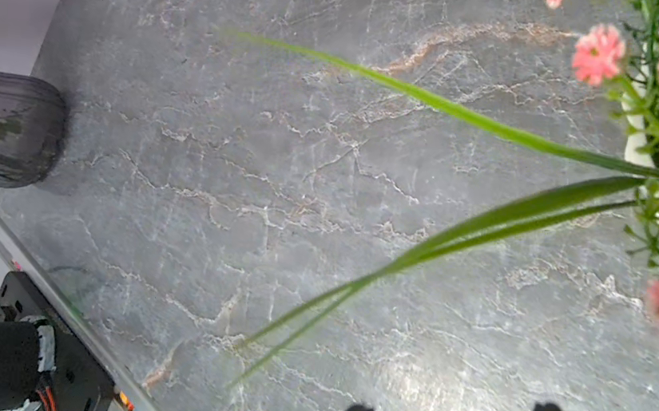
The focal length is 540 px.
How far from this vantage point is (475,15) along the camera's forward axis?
286 mm

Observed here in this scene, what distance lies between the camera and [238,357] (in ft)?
1.227

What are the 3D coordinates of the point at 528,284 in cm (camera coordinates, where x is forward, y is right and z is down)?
(24.9, 9.6, 3.5)

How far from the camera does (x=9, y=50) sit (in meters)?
0.673

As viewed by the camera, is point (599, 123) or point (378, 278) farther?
point (378, 278)

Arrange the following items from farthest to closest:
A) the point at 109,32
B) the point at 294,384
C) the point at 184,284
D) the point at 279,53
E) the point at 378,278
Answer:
the point at 109,32 > the point at 184,284 > the point at 279,53 > the point at 294,384 > the point at 378,278

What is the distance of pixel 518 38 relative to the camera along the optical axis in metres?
0.266

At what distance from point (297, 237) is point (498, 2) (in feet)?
0.595

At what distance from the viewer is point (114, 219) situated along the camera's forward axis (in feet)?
1.622

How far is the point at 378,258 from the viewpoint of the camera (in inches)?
12.20

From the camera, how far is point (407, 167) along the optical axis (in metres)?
0.304

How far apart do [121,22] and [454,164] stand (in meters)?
0.395

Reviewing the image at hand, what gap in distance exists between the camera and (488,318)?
261 millimetres

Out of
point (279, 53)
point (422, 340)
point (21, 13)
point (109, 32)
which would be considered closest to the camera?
point (422, 340)

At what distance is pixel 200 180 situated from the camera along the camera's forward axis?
1.403ft

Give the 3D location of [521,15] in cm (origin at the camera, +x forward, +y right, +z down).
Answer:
(26.7, 10.3, -9.6)

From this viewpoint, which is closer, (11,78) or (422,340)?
(422,340)

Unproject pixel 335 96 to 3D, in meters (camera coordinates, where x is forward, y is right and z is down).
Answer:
(0.350, 0.006, -0.067)

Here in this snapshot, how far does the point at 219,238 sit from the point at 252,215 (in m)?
0.033

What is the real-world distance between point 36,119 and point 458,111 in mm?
441

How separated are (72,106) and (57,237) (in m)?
0.119

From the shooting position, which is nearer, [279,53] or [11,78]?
[279,53]

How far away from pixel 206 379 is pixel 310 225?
0.121 metres
